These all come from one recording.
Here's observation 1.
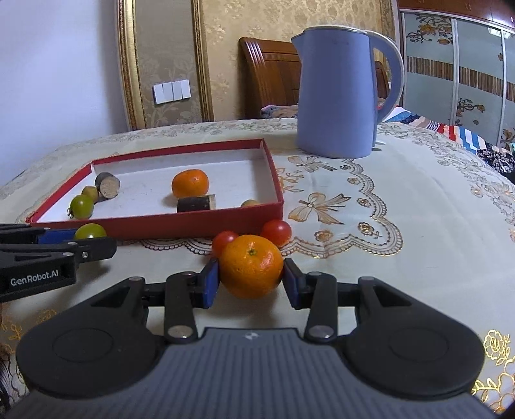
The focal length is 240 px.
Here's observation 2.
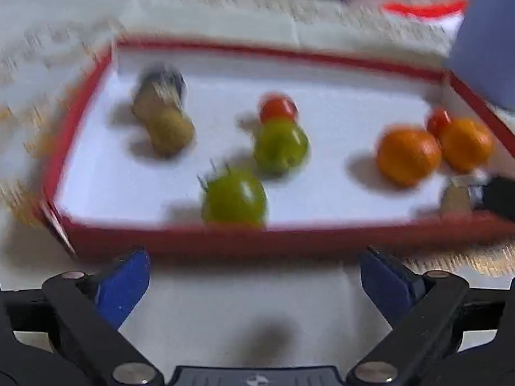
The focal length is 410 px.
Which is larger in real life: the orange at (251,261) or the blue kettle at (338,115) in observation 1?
blue kettle

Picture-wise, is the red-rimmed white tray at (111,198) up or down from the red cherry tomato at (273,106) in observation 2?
down

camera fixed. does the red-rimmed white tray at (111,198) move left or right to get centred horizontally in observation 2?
right

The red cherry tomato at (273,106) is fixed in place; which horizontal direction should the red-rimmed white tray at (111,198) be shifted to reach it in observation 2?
right

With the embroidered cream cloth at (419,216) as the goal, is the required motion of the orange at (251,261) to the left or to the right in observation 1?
right

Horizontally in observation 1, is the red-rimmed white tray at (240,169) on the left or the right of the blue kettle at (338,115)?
left

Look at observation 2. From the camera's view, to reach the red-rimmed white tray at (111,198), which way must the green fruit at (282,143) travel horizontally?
left

